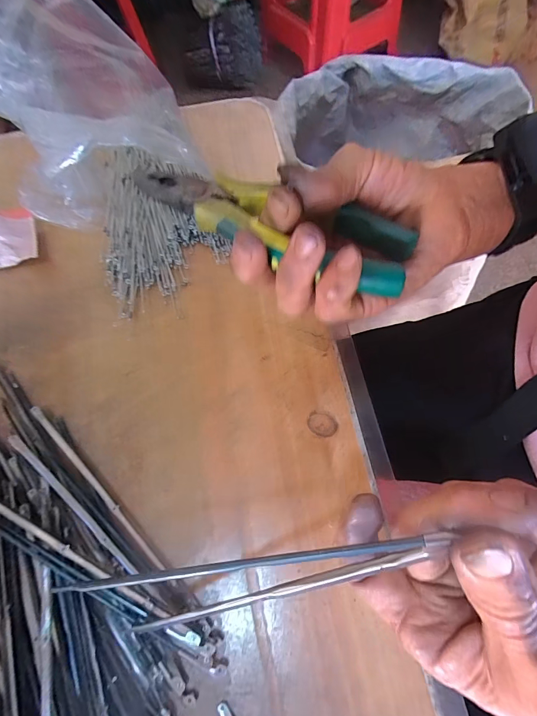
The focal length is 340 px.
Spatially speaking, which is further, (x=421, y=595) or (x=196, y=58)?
(x=196, y=58)

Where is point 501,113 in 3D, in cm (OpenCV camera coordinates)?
(30.6, -31.5, 46.1)

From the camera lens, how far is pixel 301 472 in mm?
221

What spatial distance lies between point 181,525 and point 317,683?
114 millimetres

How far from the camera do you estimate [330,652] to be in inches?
7.03

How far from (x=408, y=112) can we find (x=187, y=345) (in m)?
0.574

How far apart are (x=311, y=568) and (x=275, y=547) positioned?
0.025m

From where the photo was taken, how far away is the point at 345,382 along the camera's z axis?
244 millimetres

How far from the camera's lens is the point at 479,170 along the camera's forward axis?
211 mm

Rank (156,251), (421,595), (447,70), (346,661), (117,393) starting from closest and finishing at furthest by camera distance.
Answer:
(421,595), (346,661), (117,393), (156,251), (447,70)

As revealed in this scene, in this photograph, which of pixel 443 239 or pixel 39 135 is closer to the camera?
pixel 443 239

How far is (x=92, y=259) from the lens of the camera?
0.969ft

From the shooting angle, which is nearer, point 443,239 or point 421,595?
point 421,595

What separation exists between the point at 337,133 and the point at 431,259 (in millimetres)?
563

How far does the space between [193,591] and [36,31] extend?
39.4 centimetres

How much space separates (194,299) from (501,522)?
239 millimetres

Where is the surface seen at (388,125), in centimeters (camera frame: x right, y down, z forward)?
(20.5, -39.1, 60.5)

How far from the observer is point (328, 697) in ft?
0.563

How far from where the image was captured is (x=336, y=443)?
0.746ft

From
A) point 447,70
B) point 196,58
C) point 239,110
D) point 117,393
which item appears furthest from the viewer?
point 196,58

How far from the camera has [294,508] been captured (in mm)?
213

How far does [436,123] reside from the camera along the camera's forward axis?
22.35 inches

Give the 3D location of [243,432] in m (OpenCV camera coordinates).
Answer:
(-0.016, 0.052, 0.234)
